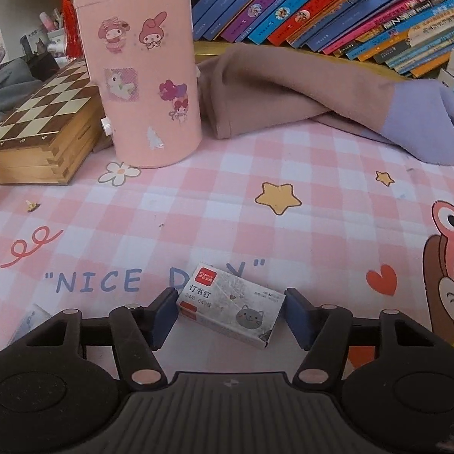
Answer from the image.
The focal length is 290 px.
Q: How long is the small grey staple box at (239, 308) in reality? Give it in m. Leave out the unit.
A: 0.052
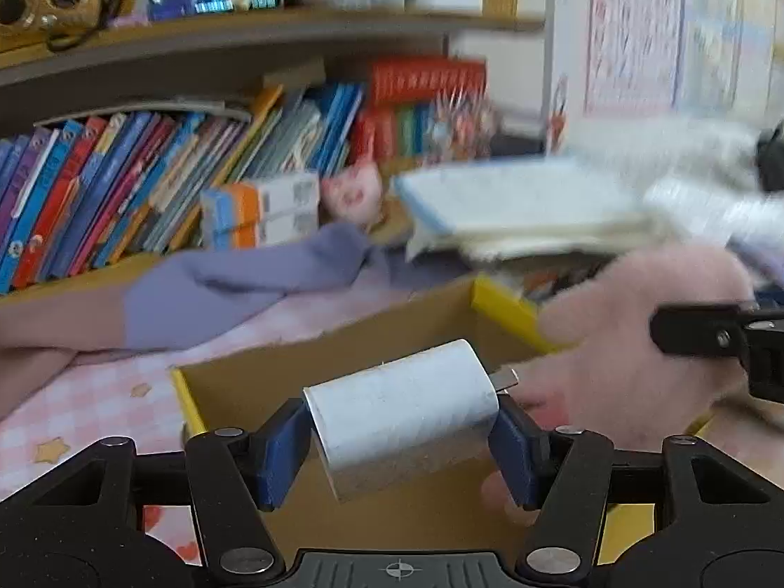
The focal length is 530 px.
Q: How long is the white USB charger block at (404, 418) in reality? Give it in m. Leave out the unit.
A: 0.047
